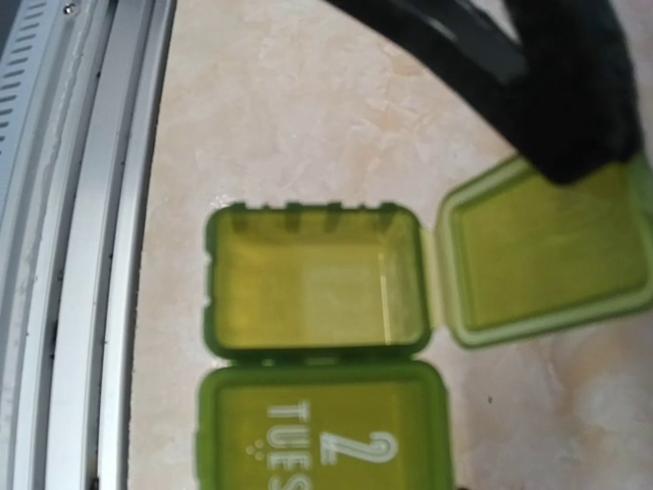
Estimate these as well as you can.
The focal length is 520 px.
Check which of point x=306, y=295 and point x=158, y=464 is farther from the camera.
Point x=158, y=464

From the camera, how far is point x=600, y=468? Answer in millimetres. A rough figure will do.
About 191 mm

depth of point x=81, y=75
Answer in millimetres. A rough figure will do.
About 305 mm

